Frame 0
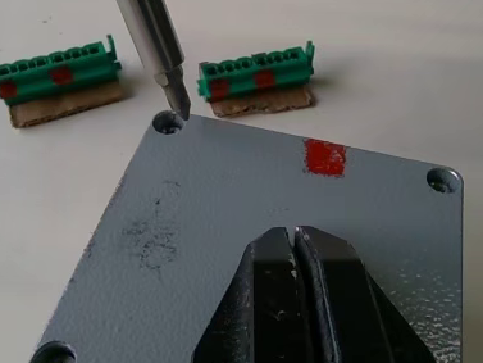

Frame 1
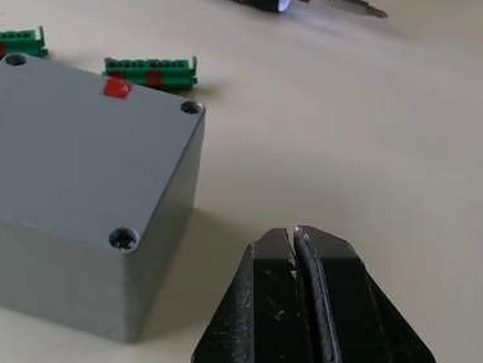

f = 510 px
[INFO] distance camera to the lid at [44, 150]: 6 inches
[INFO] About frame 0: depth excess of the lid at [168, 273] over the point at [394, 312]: 1 inch
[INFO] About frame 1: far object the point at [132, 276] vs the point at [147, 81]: the point at [147, 81]
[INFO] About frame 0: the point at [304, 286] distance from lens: 3 inches
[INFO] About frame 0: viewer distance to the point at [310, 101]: 8 inches
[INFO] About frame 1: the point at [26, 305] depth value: 7 inches
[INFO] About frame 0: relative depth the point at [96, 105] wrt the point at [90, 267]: 4 inches
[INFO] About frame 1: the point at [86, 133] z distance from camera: 7 inches
